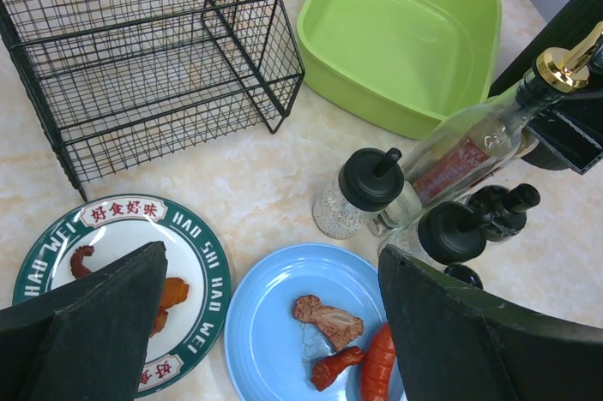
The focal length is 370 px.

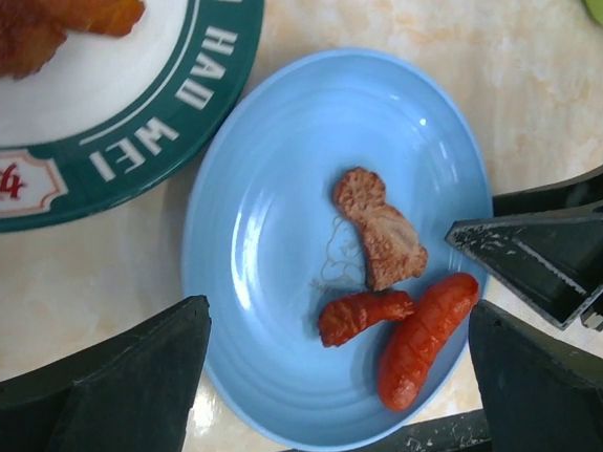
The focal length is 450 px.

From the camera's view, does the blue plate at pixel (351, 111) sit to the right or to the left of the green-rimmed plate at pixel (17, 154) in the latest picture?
right
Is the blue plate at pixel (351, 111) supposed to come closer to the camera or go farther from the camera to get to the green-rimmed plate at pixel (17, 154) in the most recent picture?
closer
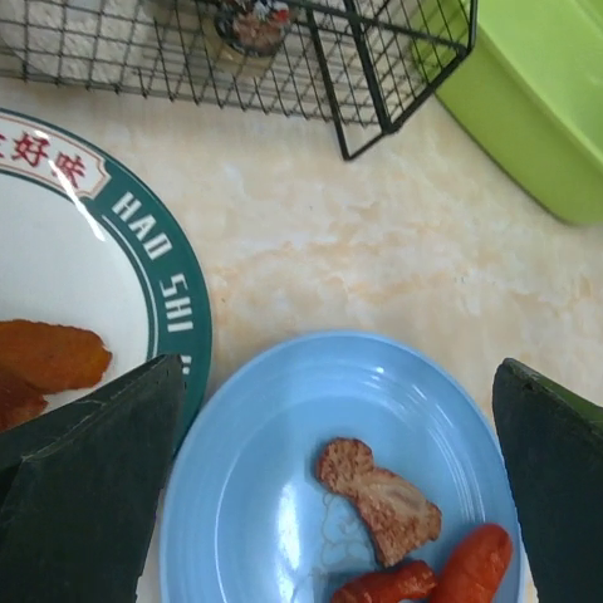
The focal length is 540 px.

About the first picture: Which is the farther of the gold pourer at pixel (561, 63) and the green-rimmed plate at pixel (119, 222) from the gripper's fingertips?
the green-rimmed plate
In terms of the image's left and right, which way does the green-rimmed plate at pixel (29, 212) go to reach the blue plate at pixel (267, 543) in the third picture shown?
right
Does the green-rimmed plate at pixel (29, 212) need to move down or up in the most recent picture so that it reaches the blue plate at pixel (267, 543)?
down
